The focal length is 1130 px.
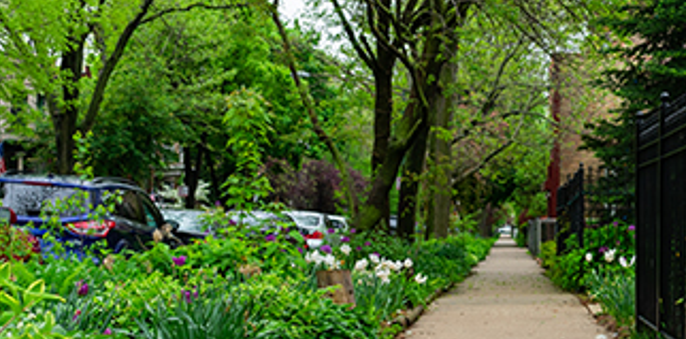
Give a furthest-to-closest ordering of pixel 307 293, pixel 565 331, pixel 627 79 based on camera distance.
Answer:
pixel 627 79, pixel 565 331, pixel 307 293

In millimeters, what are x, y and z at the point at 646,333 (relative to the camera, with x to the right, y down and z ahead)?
(2636, 1429, 9541)

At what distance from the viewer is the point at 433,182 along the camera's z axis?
2141cm

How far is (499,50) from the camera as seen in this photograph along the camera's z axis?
27.6 metres

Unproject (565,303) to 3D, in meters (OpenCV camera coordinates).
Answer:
(3.09, 1.87, 15.40)

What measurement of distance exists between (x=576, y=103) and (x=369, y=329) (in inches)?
1001

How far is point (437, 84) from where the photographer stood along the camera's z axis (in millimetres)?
18023

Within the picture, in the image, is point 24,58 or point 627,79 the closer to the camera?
point 627,79

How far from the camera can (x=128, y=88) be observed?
3583 cm

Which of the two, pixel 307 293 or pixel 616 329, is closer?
pixel 307 293

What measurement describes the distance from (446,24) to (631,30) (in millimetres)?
2773

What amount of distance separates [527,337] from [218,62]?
31960 mm

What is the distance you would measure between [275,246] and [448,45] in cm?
781

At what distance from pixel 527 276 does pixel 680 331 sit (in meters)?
15.7

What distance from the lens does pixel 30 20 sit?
23.3 metres

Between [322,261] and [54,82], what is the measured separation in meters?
15.8

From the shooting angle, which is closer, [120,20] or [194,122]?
[120,20]

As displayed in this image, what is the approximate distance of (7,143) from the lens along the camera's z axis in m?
41.6

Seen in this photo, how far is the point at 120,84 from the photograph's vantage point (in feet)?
115

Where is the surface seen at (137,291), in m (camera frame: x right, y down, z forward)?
(-1.27, 0.76, 7.30)

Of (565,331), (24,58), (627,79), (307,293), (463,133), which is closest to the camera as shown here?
(307,293)

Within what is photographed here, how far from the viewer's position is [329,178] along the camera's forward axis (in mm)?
50232

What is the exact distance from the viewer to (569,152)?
4544cm
